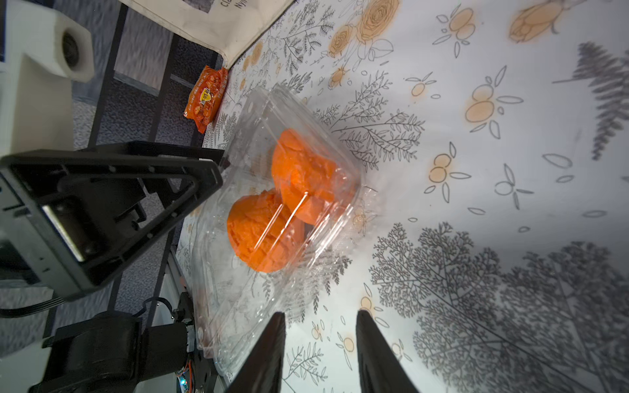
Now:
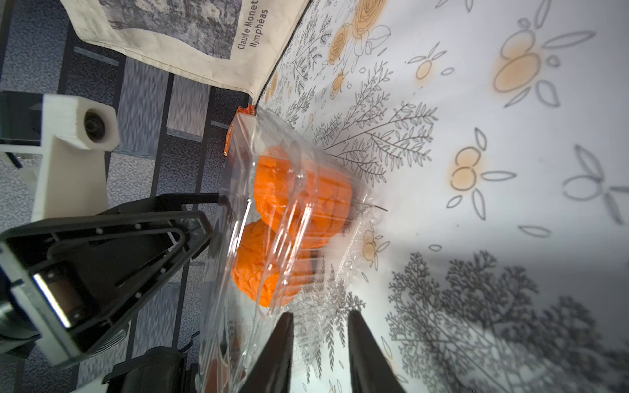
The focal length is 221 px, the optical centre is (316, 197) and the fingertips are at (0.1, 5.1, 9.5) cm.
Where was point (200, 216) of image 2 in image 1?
[213, 168]
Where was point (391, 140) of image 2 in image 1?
[385, 138]
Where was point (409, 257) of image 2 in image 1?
[392, 226]
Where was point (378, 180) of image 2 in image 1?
[371, 167]
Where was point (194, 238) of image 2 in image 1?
[205, 187]
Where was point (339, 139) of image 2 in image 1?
[336, 127]
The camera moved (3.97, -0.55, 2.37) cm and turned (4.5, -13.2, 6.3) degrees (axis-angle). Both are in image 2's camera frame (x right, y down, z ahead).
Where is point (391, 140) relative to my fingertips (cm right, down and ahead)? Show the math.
Same point in image 1: (385, 138)
Lens distortion: small
With the camera's turn undone = (385, 138) rotated by (-4.5, 13.2, -6.3) degrees = (437, 141)
Shift in x = 437 - 391 = 46 px
Pixels from centre = 437 - 316 = 121 px
Depth = (focal length * move right - pixels from centre * move ahead) / shift = (221 * 3.97 - 121 * 2.37) / 46 = (877.37 - 286.77) / 46 = 590.6 / 46 = 12.8 cm
Right of the camera ~ 4.3 cm
Down from the camera ~ -3.1 cm
Offset = (right, down, depth) - fingertips = (4.3, -3.1, 12.8) - (0.1, 5.1, 9.5) = (4.2, -8.2, 3.3) cm
Between the fingers? no
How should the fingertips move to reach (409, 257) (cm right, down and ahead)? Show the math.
Same point in image 1: (392, 226)
Lens distortion: small
With the camera's turn undone = (392, 226) rotated by (-4.5, 13.2, -6.3) degrees = (461, 236)
Shift in x = 461 - 409 = 52 px
Pixels from centre = 461 - 316 = 145 px
Depth = (focal length * move right - pixels from centre * move ahead) / shift = (221 * 3.97 - 145 * 2.37) / 52 = (877.37 - 343.65) / 52 = 533.72 / 52 = 10.3 cm
Right of the camera ~ 4.3 cm
Down from the camera ~ 2.6 cm
Offset = (right, down, depth) - fingertips = (4.3, 2.6, 10.3) - (0.1, 5.1, 9.5) = (4.2, -2.5, 0.8) cm
Between the fingers? no
